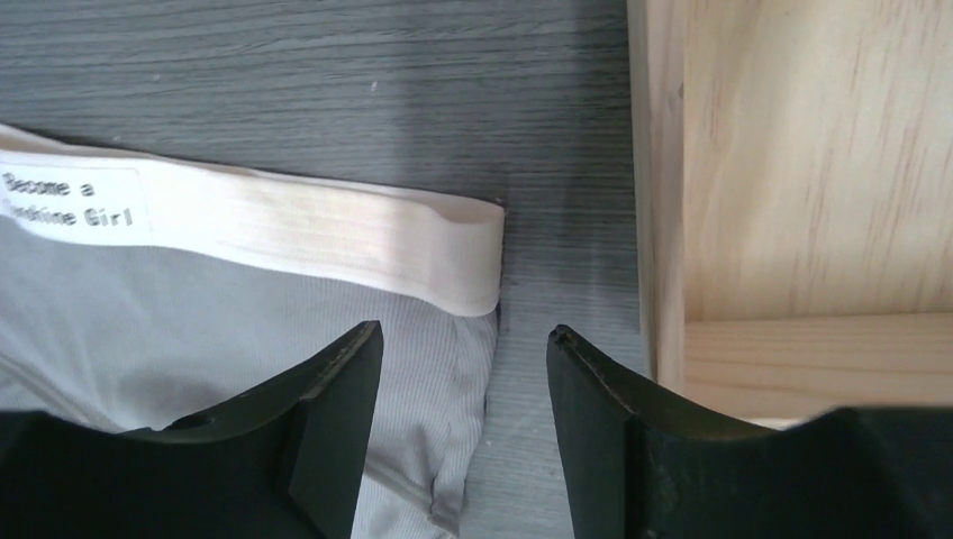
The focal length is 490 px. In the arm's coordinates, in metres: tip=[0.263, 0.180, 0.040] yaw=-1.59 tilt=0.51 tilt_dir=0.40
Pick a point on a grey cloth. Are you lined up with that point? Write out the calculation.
Grey cloth: at (147, 330)
Where the gripper would land: (476, 302)
Gap right in the picture: about -0.157 m
Gap up in the picture: about -0.036 m
Picture right, in the arm's axes = (cos(yaw), sin(yaw)) = (cos(-1.59), sin(-1.59)) = (-0.019, -1.000)
Picture up, in the arm's axes = (-sin(yaw), cos(yaw)) = (1.000, -0.019)
Move = gap right * picture right + gap up * picture up = -0.157 * (-0.019, -1.000) + (-0.036) * (1.000, -0.019) = (-0.033, 0.158) m
New position = tip + move = (0.263, 0.180) + (-0.033, 0.158) = (0.230, 0.338) m
Length of the move = sqrt((-0.033)^2 + 0.158^2) = 0.161 m
Lined up (within 0.02 m)? 0.161 >= 0.02, so no
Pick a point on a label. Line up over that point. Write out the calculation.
Label: at (78, 204)
Where the gripper would land: (476, 302)
Gap right in the picture: about -0.149 m
Gap up in the picture: about 0.029 m
Picture right, in the arm's axes = (cos(yaw), sin(yaw)) = (cos(-1.59), sin(-1.59)) = (-0.019, -1.000)
Picture up, in the arm's axes = (-sin(yaw), cos(yaw)) = (1.000, -0.019)
Move = gap right * picture right + gap up * picture up = -0.149 * (-0.019, -1.000) + 0.029 * (1.000, -0.019) = (0.032, 0.148) m
New position = tip + move = (0.263, 0.180) + (0.032, 0.148) = (0.295, 0.328) m
Length of the move = sqrt(0.032^2 + 0.148^2) = 0.151 m
Lined up before the move (within 0.02 m)? 0.151 >= 0.02, so no
